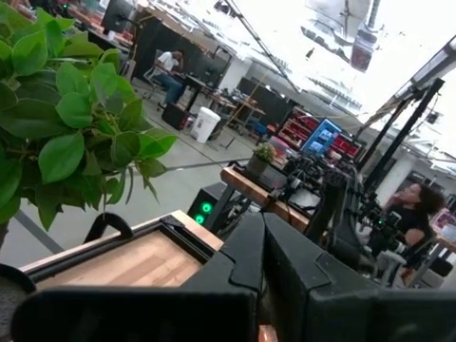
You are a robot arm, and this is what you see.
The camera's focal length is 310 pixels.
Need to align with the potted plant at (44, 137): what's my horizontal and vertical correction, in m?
0.145 m left, then 0.007 m up.
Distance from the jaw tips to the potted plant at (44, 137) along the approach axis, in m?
0.110 m.
